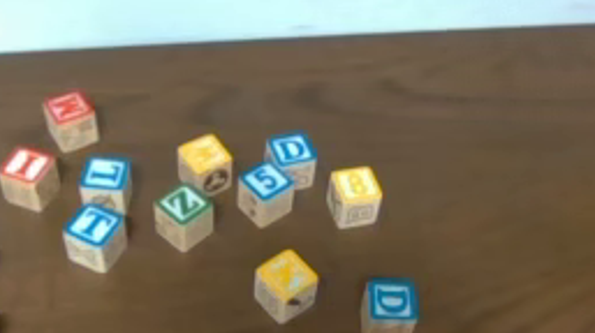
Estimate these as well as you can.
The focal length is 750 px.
Input: If someone looks at a mirrored copy of this photo, which side, right or left, should they search for the blue-faced cube at pixel (96, 234)?
[A] right
[B] left
Output: [A]
Input: To push the blue-faced cube at pixel (96, 234) off the farther of the photo's left and right edges, which side of it do I poke, left or right?
[A] left
[B] right
Output: [A]
